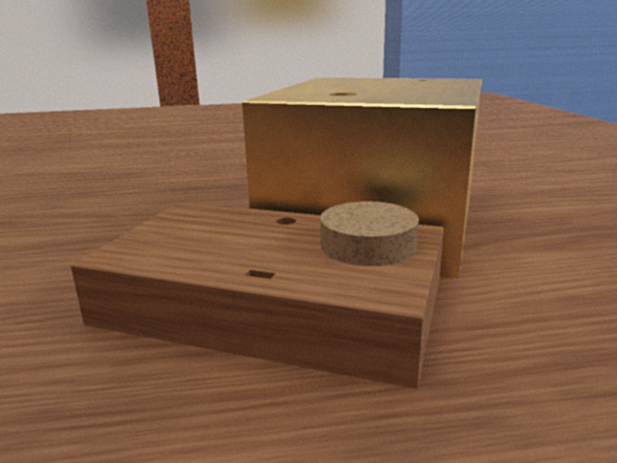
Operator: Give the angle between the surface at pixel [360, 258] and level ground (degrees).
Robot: 90
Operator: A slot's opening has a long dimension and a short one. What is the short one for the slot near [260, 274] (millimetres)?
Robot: 5
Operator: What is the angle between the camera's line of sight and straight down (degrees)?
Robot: 68
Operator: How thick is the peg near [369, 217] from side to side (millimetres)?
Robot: 35
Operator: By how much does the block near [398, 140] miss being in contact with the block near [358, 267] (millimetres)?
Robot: 5
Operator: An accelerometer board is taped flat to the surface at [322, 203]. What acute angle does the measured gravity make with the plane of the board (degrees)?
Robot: 0
